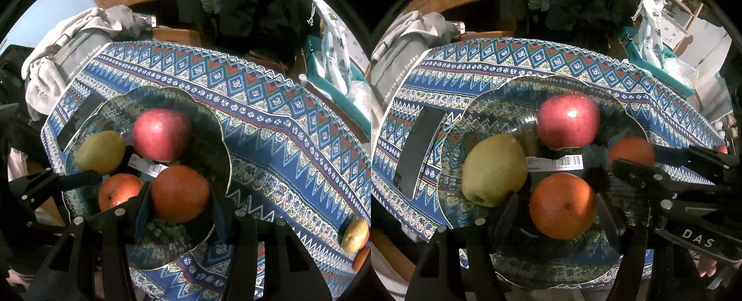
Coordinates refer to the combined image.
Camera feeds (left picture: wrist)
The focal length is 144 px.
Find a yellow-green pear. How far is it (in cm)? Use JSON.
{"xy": [99, 153], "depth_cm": 16.9}
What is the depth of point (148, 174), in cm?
19.8
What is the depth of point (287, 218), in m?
0.120
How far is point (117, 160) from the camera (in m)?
0.185
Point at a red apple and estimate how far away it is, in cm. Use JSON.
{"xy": [161, 134], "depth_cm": 14.6}
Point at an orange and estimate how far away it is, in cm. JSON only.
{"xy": [118, 191], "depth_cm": 14.1}
